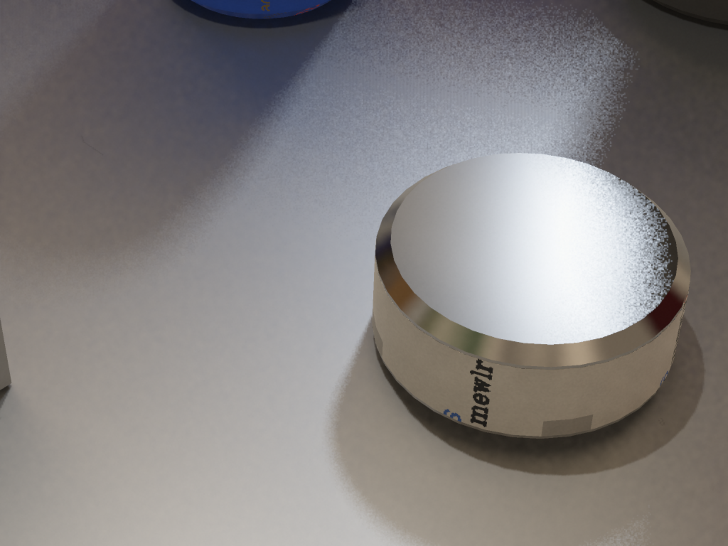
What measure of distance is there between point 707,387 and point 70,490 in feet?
0.570

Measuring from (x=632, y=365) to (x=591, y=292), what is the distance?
0.86 inches

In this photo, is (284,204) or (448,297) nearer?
(448,297)

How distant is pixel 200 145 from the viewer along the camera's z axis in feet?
1.715

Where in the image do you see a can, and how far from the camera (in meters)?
(528, 295), 0.424 meters

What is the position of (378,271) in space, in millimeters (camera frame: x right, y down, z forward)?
(4, 0, 435)

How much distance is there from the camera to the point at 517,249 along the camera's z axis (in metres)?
0.437

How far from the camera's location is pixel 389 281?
431 millimetres

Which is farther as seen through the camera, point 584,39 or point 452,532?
point 584,39

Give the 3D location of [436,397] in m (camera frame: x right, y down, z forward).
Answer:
(0.019, 0.033, 0.431)

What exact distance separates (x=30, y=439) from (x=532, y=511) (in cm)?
13.2

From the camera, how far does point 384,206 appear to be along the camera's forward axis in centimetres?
50.3

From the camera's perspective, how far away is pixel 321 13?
0.579 m

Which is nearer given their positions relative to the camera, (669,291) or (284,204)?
(669,291)

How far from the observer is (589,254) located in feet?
1.432

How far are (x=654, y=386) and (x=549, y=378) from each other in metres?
0.039

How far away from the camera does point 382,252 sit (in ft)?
1.438

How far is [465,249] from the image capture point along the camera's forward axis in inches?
17.19
